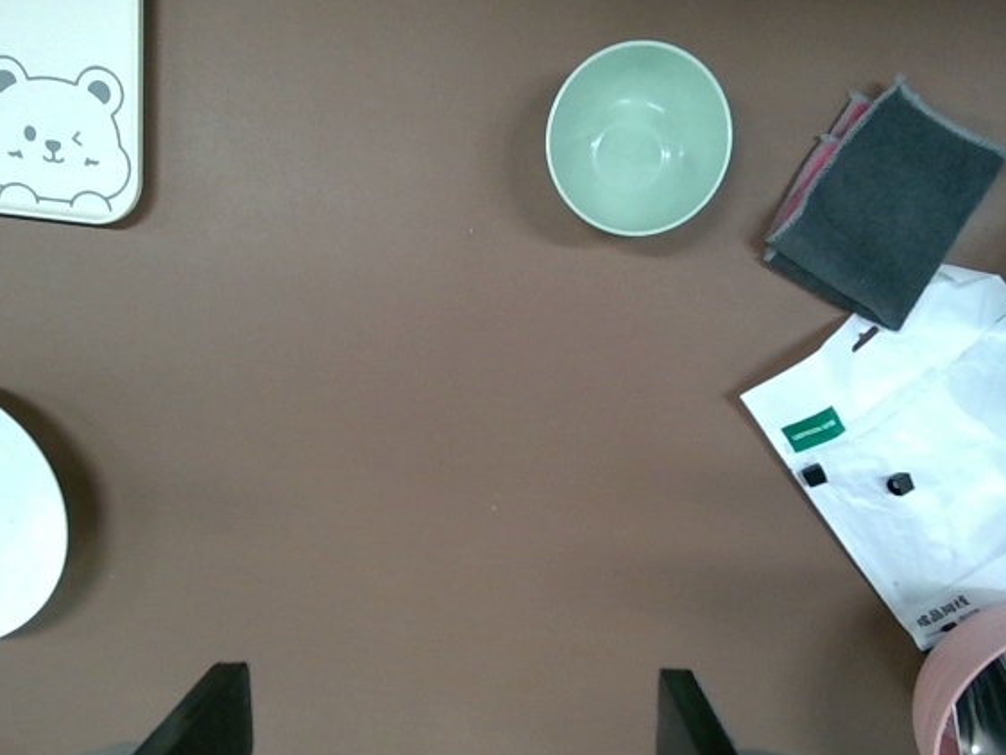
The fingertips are 38.6 cm off the table.
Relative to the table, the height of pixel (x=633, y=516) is 0.0 cm.
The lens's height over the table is 53.5 cm.
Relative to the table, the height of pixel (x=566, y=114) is 3.6 cm.
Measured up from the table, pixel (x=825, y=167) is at 2.0 cm.
